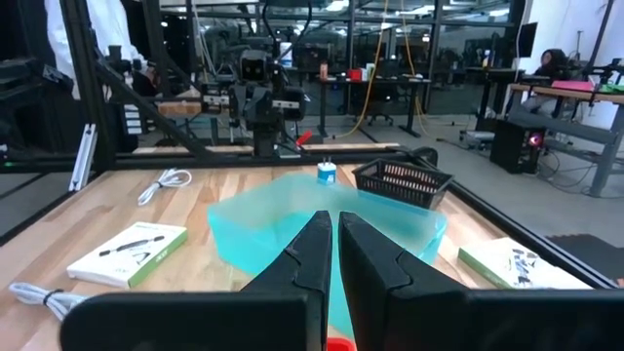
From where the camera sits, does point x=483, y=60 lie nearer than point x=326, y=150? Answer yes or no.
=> no
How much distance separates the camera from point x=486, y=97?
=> about 3.6 m
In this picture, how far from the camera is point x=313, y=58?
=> about 4.3 m
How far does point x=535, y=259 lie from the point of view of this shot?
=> about 0.4 m
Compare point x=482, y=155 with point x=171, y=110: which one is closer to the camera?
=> point x=171, y=110
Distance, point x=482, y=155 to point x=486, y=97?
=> about 0.7 m
